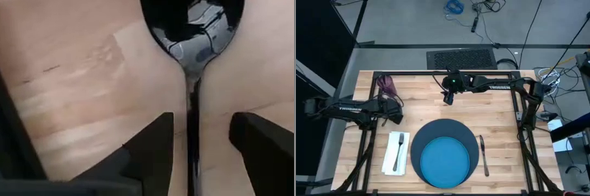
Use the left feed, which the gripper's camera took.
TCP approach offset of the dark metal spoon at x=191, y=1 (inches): 0.4
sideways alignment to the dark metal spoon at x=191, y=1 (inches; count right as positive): -0.3
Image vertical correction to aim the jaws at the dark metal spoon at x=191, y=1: up
